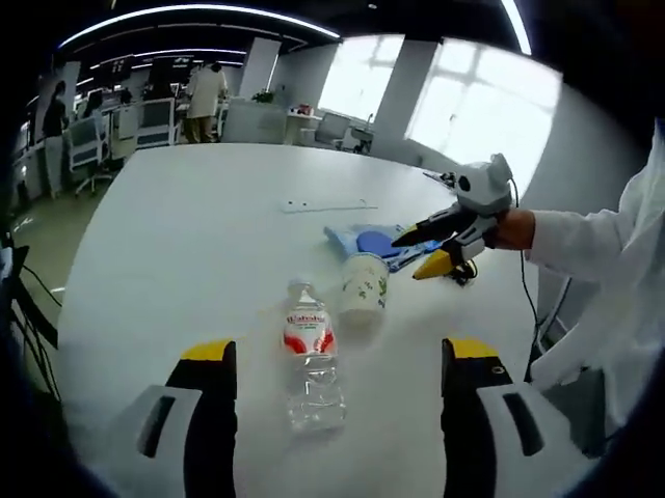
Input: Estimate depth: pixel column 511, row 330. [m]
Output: 0.347
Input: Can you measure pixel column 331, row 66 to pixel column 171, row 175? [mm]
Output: 4696
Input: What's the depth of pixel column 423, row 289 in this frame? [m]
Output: 0.375
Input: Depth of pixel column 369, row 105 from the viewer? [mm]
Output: 3048
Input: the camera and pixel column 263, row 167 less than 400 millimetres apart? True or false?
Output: False.
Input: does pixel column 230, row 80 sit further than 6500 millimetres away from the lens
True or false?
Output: False.
